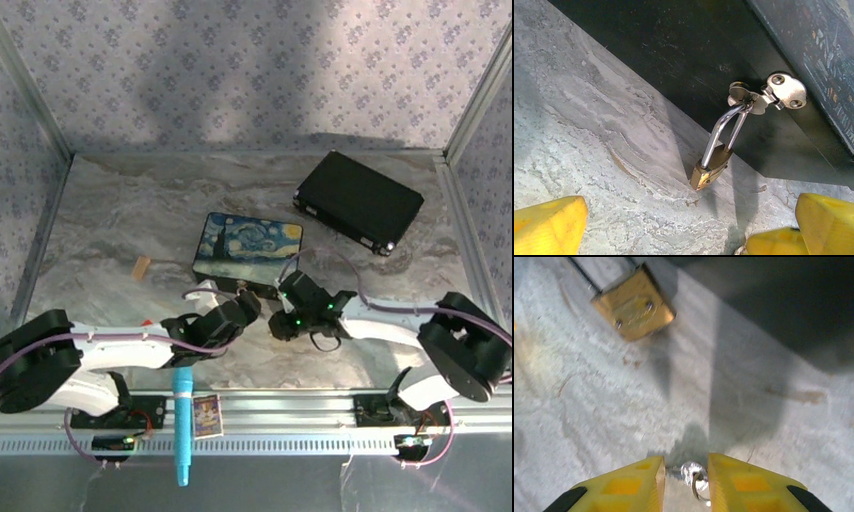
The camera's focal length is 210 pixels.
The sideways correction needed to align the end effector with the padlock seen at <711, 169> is 1.4 cm to the right.
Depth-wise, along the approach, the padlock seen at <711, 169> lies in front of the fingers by 3.8 cm.
